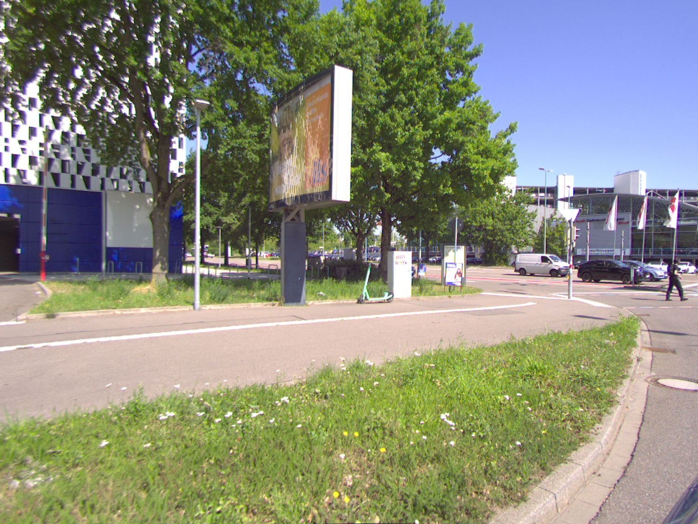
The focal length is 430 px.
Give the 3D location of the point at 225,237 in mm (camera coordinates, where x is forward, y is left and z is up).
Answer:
(49173, 13723, 2654)

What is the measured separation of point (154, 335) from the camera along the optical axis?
7370 mm

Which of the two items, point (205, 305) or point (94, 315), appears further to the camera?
point (205, 305)

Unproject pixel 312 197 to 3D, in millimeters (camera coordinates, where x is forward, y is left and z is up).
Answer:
(9898, 824, 1407)

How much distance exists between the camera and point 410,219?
23627 mm

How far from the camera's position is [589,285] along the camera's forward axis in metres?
26.8

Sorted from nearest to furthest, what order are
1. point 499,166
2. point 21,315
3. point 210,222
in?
point 21,315
point 499,166
point 210,222

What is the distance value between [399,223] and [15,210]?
20590 mm

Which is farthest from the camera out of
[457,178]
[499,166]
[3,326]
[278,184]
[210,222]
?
[210,222]

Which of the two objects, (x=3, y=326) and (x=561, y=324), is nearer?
(x=3, y=326)

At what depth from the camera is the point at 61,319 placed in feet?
28.5

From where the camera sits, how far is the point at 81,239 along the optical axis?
25617 millimetres

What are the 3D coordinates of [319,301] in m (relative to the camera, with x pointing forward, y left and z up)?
(12.09, 0.81, -1.06)

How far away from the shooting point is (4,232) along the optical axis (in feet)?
103

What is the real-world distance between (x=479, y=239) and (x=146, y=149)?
52739 mm

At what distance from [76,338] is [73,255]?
2163cm

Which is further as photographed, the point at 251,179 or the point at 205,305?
the point at 251,179

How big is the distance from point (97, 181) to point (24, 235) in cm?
785

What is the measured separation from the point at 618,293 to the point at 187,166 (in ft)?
70.2

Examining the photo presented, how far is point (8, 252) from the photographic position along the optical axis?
31676 mm

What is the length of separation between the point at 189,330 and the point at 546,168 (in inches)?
1713

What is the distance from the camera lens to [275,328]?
8.13 meters

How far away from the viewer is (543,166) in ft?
140
